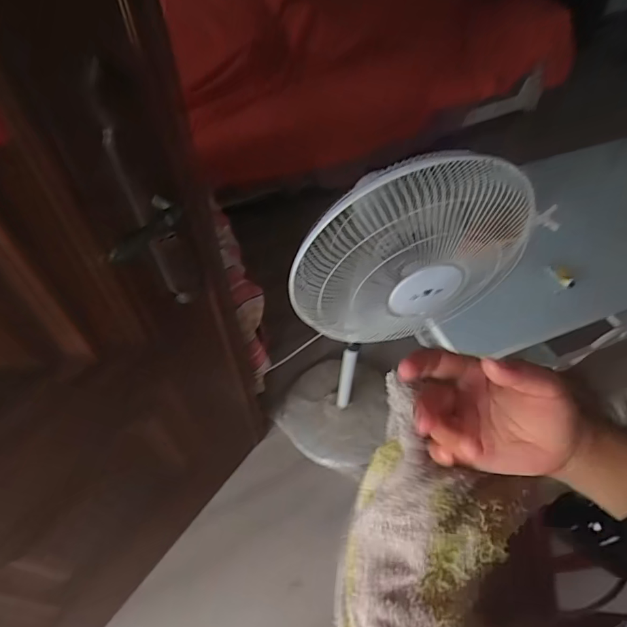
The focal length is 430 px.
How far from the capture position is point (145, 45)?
1.742ft

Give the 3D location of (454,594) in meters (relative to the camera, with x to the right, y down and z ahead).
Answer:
(0.094, 0.187, 0.287)

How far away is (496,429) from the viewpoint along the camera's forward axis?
1.024 ft

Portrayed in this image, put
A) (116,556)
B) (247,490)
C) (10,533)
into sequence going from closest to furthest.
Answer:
(10,533), (116,556), (247,490)

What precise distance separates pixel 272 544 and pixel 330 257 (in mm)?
1024

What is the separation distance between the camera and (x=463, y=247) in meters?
0.636

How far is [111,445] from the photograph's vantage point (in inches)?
31.90

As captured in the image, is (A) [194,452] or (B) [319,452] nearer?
(A) [194,452]

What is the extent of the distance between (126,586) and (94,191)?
42.05 inches

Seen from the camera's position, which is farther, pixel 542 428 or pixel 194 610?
pixel 194 610

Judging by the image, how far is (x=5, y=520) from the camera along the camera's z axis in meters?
0.689

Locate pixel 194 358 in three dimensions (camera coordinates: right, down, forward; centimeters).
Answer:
(-25.3, 9.6, 92.0)

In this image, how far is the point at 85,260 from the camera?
0.597 meters

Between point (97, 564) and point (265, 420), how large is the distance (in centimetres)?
58.9

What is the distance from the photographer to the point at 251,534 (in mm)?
1292

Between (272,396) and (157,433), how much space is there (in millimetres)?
590

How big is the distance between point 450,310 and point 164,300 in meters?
0.514

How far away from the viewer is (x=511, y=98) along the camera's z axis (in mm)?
2320

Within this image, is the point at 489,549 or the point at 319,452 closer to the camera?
the point at 489,549

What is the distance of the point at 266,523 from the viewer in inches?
51.57

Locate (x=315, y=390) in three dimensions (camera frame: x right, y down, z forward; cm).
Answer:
(0.8, 26.9, 150.5)

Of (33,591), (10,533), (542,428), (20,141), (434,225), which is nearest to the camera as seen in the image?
(542,428)

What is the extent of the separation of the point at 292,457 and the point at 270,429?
4.58 inches
